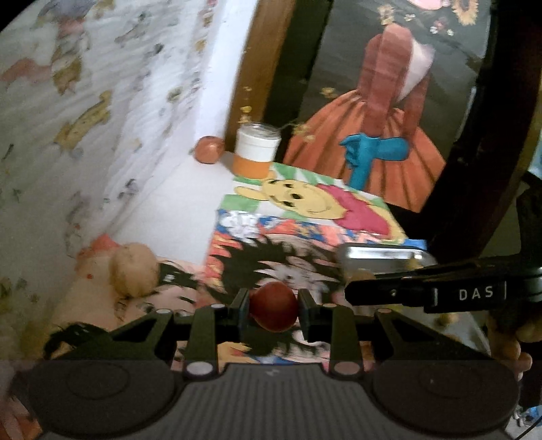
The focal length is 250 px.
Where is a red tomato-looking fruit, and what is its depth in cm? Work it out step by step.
Location: (273, 304)
Edge pixels: (255, 320), (294, 294)
Apparent span = √((294 − 255)² + (320 − 294)²) = 47 px
Physical span ≈ 2.8 cm
Depth = focal length × physical span / apparent span = 250 × 2.8 / 47 = 14.9 cm
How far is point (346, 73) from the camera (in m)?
0.643
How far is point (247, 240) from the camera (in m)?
0.347
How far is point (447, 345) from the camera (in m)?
0.061
